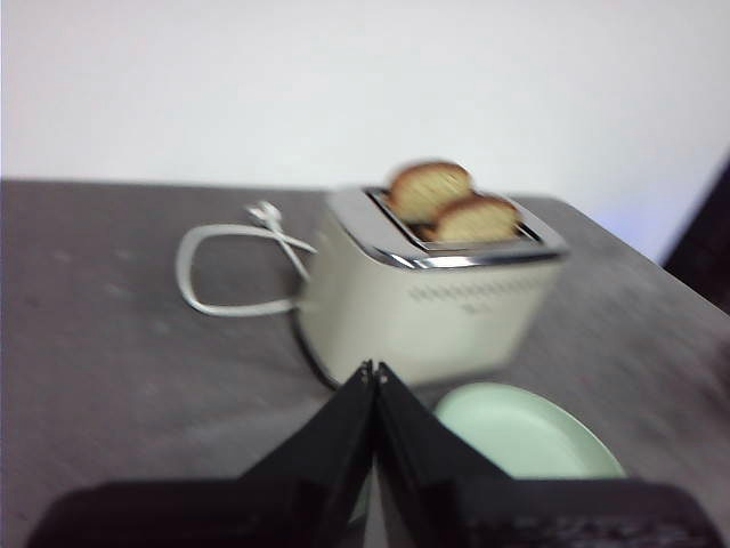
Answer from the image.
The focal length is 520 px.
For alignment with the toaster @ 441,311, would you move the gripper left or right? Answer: right
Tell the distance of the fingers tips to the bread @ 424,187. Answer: 40.7 centimetres
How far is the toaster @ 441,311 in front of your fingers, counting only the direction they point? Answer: 31.9 centimetres
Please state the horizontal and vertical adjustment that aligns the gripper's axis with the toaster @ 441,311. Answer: 6.3 centimetres to the right, 12.6 centimetres down
